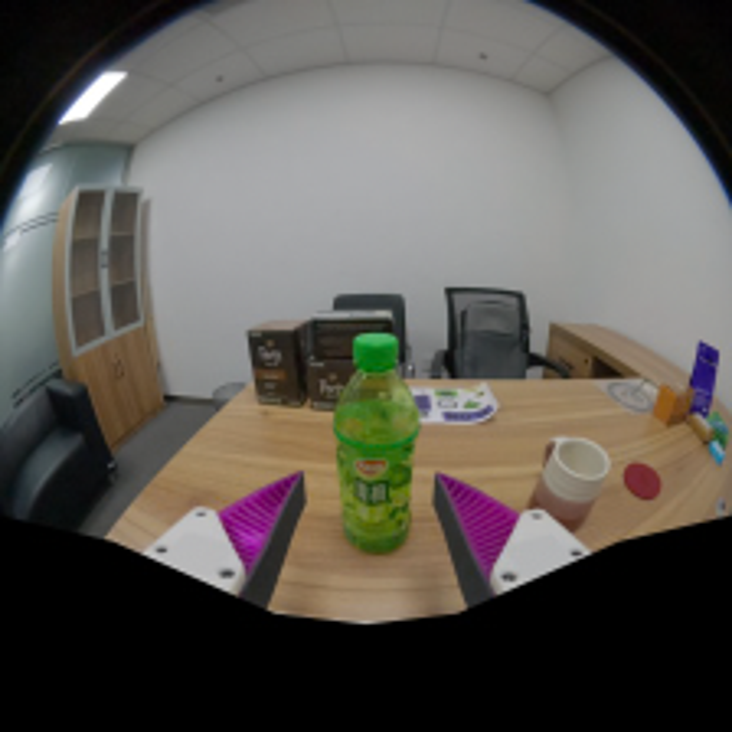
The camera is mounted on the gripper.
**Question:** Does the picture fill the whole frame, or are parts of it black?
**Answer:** Parts of the frame are black, around the curved edge of the view and across the bottom.

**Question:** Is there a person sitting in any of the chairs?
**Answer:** No, nobody is sitting in any of the chairs.

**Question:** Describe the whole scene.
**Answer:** This is an office-like room with pale walls, a wooden desk, dark chairs and a tall wooden cabinet on the left. A bottle with a green cap stands on the desk between two gripper fingers with purple ridged pads. A mug, some dark boxes, a printed sheet and a few small colourful items are also on the desk.

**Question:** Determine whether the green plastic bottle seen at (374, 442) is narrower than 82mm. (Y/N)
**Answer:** Y.

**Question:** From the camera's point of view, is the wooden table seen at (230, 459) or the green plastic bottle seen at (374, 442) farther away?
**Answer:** The wooden table.

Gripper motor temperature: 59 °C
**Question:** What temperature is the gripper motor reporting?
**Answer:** The gripper motor is reporting 59 °C.

